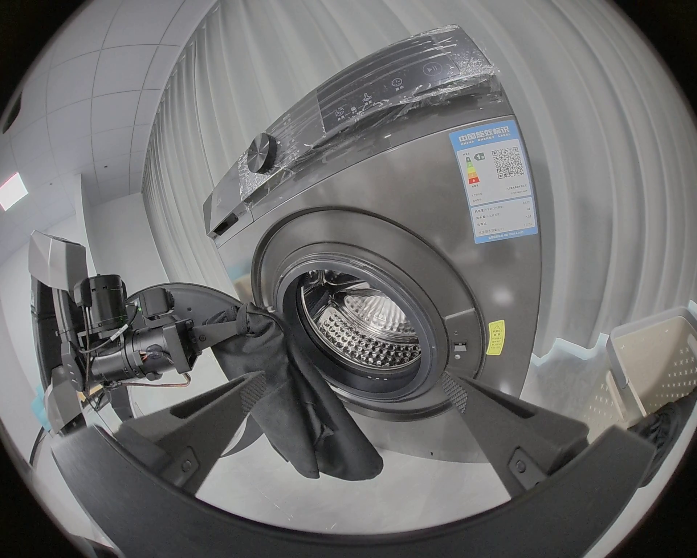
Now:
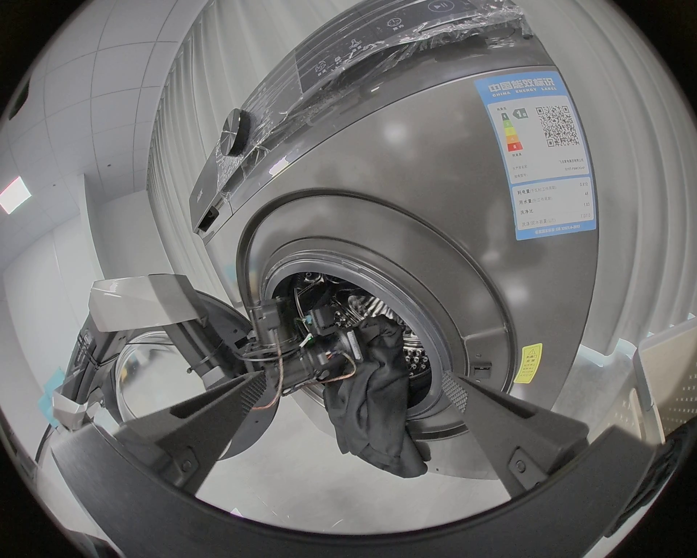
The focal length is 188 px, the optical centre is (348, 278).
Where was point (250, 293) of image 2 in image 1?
[261, 290]
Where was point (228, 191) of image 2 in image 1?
[251, 202]
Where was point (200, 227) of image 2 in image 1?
[216, 231]
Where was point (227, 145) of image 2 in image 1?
[254, 164]
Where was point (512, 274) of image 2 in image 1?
[476, 269]
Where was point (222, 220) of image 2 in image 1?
[242, 225]
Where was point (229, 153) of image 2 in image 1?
[257, 170]
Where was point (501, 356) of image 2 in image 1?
[473, 331]
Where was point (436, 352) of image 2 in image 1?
[423, 332]
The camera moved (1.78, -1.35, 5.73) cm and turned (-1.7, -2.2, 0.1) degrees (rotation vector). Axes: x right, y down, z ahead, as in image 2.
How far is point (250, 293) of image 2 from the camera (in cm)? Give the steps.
In image 1: (261, 290)
Lens distortion: too large to triangulate
Estimated depth ≈ 34.7 cm
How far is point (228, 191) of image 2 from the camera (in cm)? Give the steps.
In image 1: (251, 202)
Lens distortion: too large to triangulate
Estimated depth ≈ 22.6 cm
